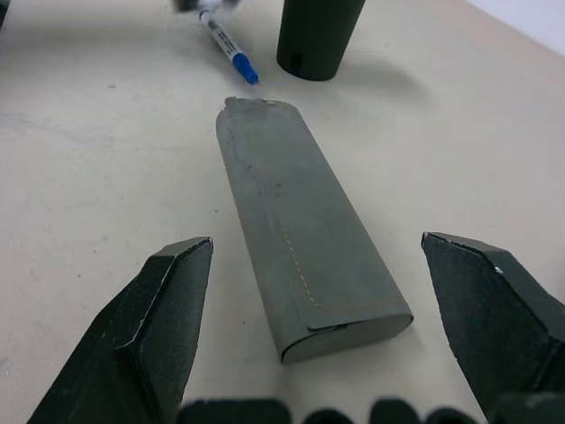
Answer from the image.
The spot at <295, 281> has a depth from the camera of 13 centimetres.
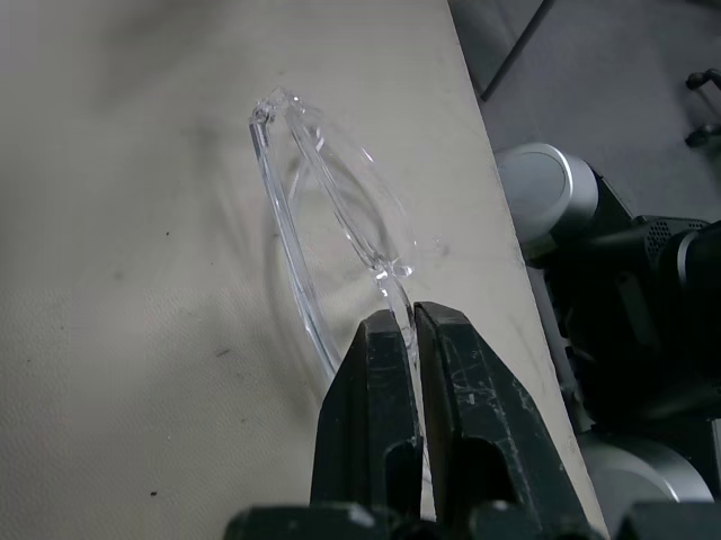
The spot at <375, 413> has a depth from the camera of 6 centimetres.
